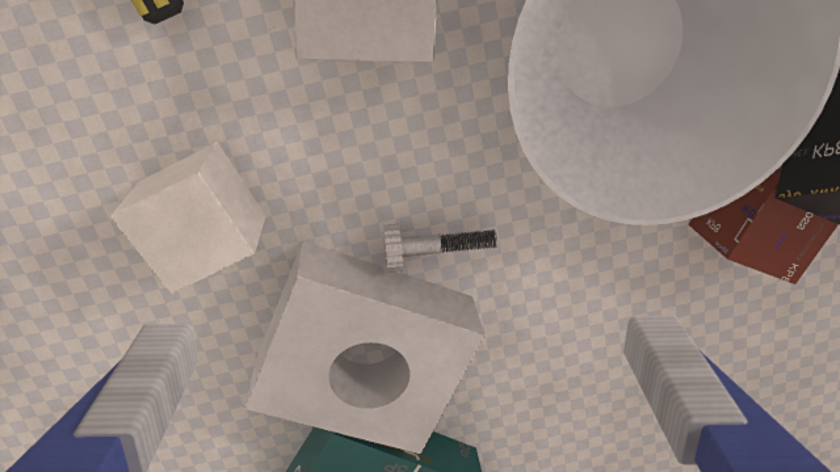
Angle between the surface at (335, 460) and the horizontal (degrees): 0
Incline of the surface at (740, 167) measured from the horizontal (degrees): 65
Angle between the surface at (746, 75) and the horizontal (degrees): 60
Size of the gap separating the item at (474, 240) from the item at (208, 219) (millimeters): 58
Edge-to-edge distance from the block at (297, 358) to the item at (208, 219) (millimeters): 22
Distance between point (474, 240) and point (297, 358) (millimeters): 105
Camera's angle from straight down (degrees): 26
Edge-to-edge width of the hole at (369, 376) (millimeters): 41
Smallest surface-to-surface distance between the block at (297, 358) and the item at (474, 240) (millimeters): 5
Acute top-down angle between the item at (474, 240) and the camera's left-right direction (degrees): 3
